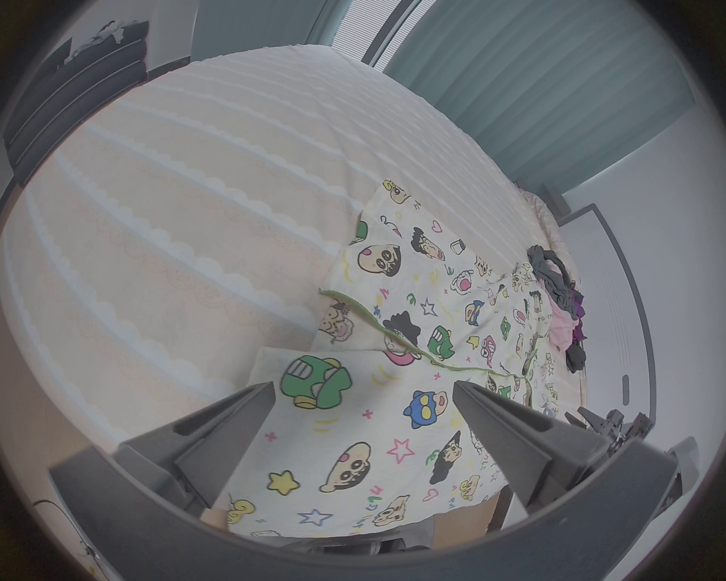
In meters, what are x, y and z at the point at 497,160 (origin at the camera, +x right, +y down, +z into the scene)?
(1.053, -1.009, 1.170)

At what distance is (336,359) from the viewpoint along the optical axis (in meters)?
0.158

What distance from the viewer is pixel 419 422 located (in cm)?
17.2

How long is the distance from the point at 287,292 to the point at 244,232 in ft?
0.234

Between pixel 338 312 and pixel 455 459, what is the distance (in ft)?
0.733

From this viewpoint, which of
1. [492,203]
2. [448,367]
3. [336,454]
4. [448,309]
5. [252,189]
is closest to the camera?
[336,454]

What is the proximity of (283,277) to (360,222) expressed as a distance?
0.107 meters

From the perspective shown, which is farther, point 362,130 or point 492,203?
point 492,203

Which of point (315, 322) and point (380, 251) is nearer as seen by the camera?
point (315, 322)

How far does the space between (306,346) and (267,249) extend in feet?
0.304

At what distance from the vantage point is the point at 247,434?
66 mm

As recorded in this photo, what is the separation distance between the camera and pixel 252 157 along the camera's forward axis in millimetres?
189

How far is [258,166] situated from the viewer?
0.189 metres

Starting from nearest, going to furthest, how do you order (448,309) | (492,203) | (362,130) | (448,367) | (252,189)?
(252,189)
(448,367)
(448,309)
(362,130)
(492,203)

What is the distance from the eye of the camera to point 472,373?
8.91 inches

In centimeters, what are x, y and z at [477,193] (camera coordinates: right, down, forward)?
(33.3, -28.1, 48.8)

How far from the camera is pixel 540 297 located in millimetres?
421

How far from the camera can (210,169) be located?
0.161 metres

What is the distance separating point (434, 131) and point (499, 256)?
0.494 meters

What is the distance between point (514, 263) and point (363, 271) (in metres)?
0.472

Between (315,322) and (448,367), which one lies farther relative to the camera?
(448,367)

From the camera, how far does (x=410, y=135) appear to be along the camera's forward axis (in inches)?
16.52

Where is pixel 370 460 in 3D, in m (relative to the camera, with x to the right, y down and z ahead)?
(0.007, 0.148, 0.140)
